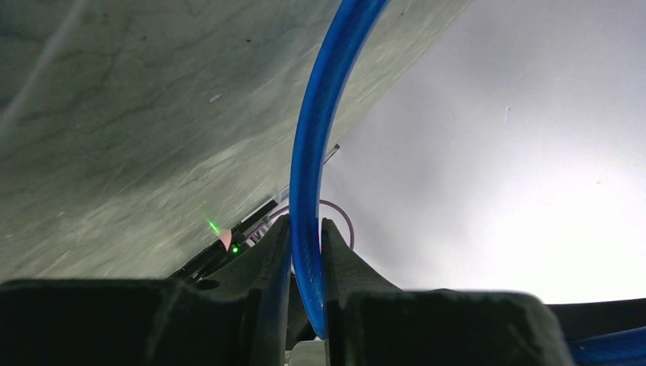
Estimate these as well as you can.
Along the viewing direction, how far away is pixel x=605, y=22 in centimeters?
37.0 cm
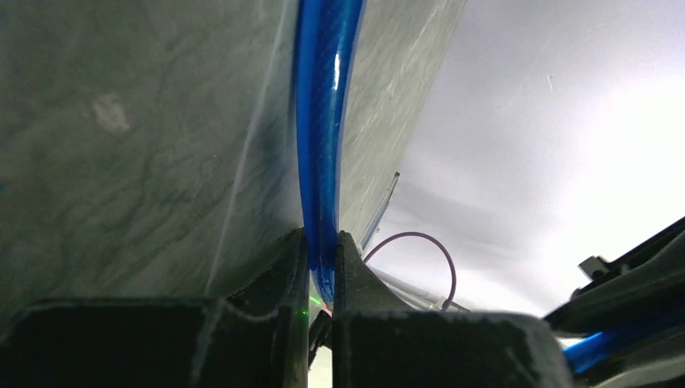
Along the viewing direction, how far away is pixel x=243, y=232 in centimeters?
9.6 cm
